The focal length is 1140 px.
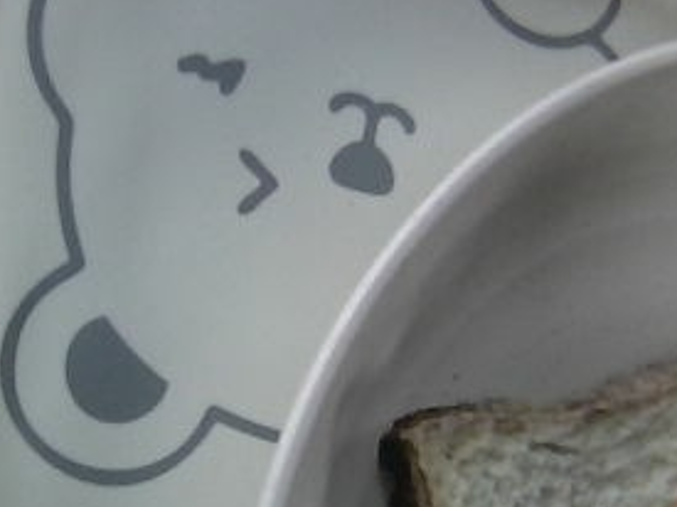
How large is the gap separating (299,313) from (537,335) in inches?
1.62

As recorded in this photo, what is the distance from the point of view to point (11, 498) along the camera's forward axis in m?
0.17

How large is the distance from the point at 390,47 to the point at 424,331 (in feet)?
0.16

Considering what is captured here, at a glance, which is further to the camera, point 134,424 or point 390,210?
point 390,210

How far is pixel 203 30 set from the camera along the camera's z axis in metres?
0.19

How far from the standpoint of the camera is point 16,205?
17.1 cm

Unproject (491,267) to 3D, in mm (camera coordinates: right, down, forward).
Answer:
(25, 2, 196)

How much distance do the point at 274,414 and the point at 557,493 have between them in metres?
0.05

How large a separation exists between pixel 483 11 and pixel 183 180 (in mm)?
64

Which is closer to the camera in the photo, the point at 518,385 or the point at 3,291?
the point at 3,291

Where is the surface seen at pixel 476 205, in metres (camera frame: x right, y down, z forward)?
(0.022, -0.007, 0.191)

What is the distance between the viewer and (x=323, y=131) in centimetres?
19.5

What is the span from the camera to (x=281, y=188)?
191mm

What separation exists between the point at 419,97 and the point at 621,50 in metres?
0.04

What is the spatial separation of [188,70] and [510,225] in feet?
0.19

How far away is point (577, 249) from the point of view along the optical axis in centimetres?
20.3

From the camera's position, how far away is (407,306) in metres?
0.19

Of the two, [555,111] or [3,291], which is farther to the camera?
[555,111]

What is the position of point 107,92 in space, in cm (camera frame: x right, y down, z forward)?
(-3.6, -2.5, 17.9)

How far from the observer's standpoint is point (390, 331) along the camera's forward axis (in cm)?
18.5

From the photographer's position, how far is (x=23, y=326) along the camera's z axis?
17.0 centimetres
